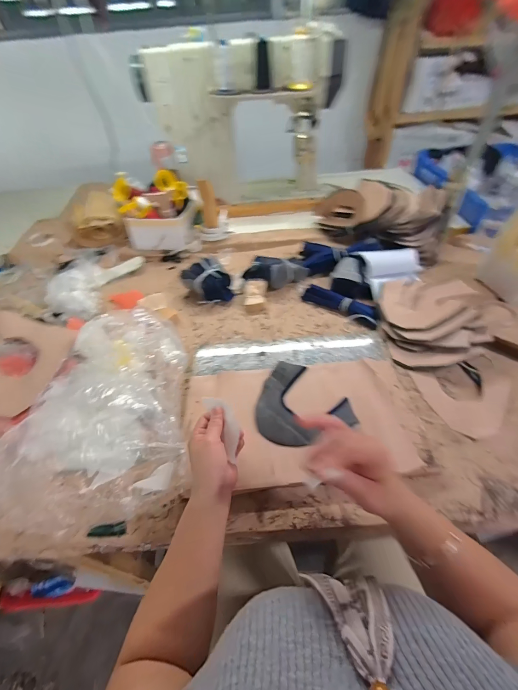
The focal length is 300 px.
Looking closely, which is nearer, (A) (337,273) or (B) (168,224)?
(A) (337,273)

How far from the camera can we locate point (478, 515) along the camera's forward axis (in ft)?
1.409

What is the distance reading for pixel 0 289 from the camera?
86.4 cm

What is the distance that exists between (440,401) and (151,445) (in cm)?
49.9

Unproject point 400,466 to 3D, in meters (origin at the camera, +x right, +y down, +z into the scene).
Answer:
(0.220, 0.190, 0.468)

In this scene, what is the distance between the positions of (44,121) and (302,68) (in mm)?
1317

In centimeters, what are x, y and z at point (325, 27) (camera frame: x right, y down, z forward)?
(17.7, -84.8, 80.1)

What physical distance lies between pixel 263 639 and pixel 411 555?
19.3 centimetres

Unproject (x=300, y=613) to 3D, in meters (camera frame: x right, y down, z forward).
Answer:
(0.036, 0.232, 0.260)

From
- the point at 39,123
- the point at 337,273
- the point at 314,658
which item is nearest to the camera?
the point at 314,658

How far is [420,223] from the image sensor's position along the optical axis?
0.803 m

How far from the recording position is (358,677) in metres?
0.210

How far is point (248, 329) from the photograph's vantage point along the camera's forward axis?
2.301ft

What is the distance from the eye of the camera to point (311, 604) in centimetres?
26.9

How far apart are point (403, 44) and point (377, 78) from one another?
20.7cm

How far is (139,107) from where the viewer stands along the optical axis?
89.9 cm

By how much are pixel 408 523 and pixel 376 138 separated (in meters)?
2.431

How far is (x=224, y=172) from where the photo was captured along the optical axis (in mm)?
1004

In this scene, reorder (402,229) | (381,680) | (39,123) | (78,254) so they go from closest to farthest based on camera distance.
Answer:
(381,680) → (402,229) → (78,254) → (39,123)

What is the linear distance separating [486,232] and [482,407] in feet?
1.936

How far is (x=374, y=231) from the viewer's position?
84.3cm

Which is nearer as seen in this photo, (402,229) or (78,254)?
(402,229)

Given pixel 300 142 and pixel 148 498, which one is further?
pixel 300 142
